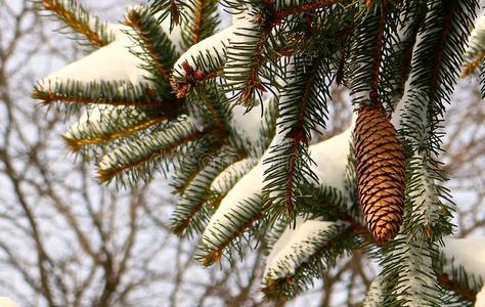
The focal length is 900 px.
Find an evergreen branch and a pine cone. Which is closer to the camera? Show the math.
Evergreen branch: at (297, 134), depth ≈ 77.0 cm
Pine cone: at (380, 173), depth ≈ 69.8 cm
Depths: 69.8 < 77.0
Answer: pine cone
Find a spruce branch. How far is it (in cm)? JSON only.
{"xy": [97, 94], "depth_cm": 105.9}
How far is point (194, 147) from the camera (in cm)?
115.2
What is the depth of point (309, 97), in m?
0.769
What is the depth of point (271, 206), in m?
0.784
